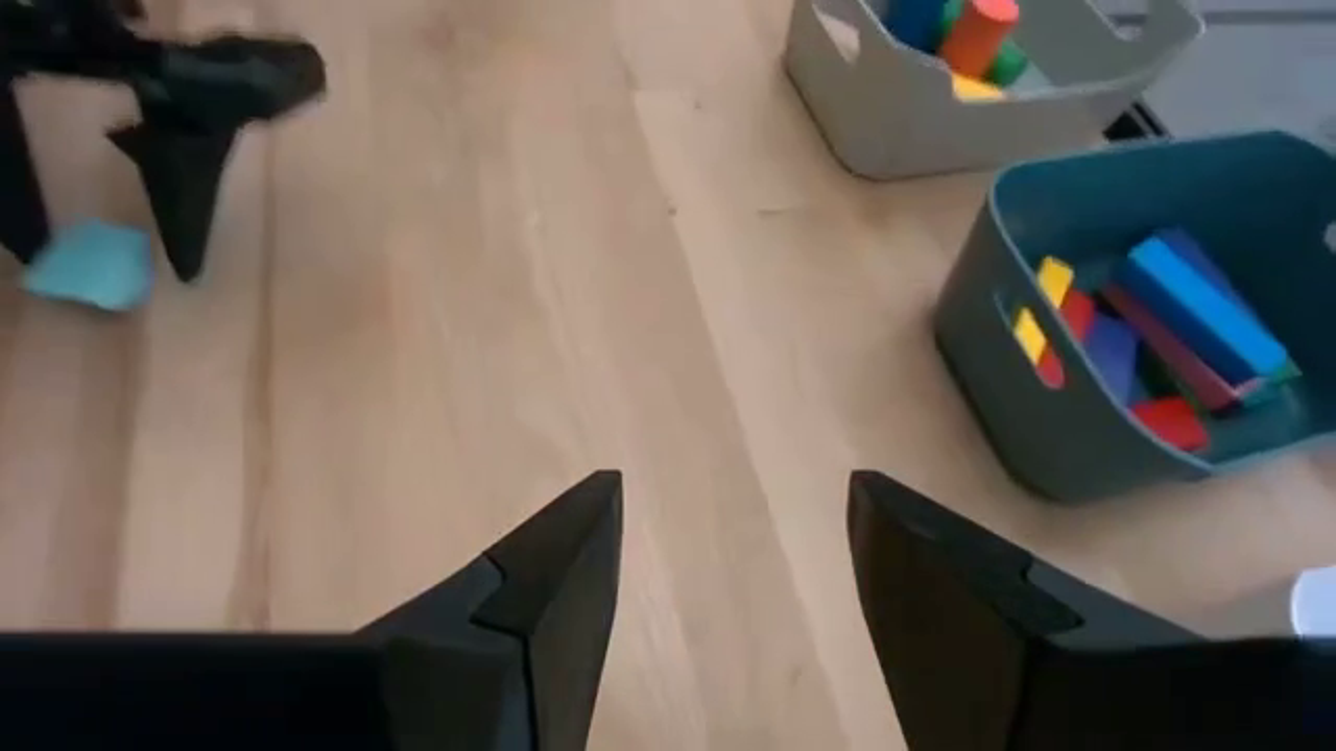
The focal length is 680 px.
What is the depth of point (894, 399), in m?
0.310
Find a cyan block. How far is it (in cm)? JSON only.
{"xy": [90, 270], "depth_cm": 26.6}
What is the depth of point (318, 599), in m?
0.235
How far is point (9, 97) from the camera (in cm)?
26.0
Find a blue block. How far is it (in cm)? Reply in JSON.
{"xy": [1207, 322], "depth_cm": 29.6}
